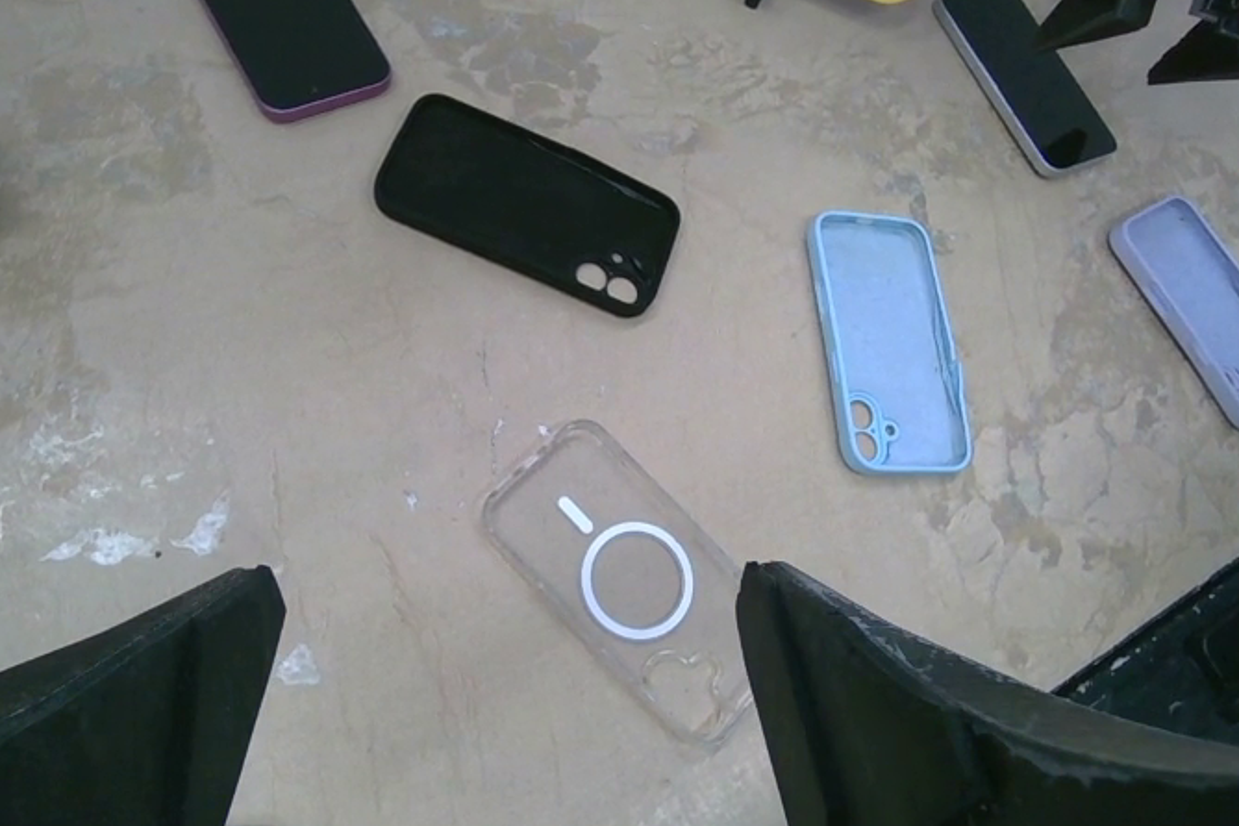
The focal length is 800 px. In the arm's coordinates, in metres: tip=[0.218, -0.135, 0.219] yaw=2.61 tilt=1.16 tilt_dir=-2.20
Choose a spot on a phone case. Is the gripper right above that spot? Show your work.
Phone case: at (484, 184)
Where the gripper would land: (429, 653)
Error right in the image ≈ 0.016 m
Error up in the image ≈ 0.232 m
Image right, in the arm's axes = (cos(yaw), sin(yaw)) = (cos(2.61), sin(2.61)) = (-0.862, 0.507)
Image up, in the arm's axes = (-sin(yaw), cos(yaw)) = (-0.507, -0.862)
Move = error right × image right + error up × image up = 0.016 × (-0.862, 0.507) + 0.232 × (-0.507, -0.862) = (-0.131, -0.192) m
Target = tip + move = (0.218, -0.135) + (-0.131, -0.192) = (0.087, -0.327) m
Length of the move = √((-0.131)² + (-0.192)²) = 0.232 m
Lined up (within 0.02 m)? 0.232 ≥ 0.02, so no
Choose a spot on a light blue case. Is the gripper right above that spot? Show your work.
Light blue case: at (897, 387)
Where the gripper would land: (429, 653)
Error right in the image ≈ 0.244 m
Error up in the image ≈ 0.143 m
Image right, in the arm's axes = (cos(yaw), sin(yaw)) = (cos(2.61), sin(2.61)) = (-0.862, 0.507)
Image up, in the arm's axes = (-sin(yaw), cos(yaw)) = (-0.507, -0.862)
Move = error right × image right + error up × image up = 0.244 × (-0.862, 0.507) + 0.143 × (-0.507, -0.862) = (-0.283, 0.000) m
Target = tip + move = (0.218, -0.135) + (-0.283, 0.000) = (-0.065, -0.135) m
Length of the move = √((-0.283)² + 0.000²) = 0.283 m
Lined up (within 0.02 m)? 0.283 ≥ 0.02, so no
